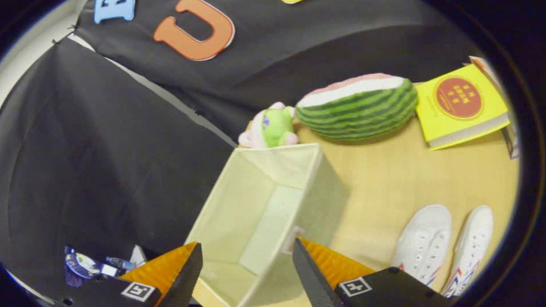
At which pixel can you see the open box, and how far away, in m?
(266, 212), 0.384 m

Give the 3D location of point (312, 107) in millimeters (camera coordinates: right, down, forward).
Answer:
(87, -113, 379)

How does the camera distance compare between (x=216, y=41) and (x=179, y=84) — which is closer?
(x=216, y=41)

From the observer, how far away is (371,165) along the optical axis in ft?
1.118

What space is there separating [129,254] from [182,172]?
0.563 metres

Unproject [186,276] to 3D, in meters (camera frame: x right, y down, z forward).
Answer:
(-0.049, 0.085, 0.078)

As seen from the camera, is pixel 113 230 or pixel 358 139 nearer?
pixel 358 139

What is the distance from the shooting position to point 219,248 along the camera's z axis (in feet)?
0.983

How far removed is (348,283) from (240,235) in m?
0.316

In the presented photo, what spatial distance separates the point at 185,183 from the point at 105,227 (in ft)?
1.607

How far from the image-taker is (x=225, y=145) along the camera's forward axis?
0.971 metres

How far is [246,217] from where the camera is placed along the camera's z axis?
1.153ft

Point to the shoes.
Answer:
[442, 244]

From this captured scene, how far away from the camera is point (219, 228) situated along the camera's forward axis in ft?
1.000

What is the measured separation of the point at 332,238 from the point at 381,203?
0.114 metres

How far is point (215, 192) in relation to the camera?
12.10 inches

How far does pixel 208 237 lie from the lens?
0.287 metres

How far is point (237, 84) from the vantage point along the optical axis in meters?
0.670

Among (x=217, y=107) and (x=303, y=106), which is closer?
(x=303, y=106)
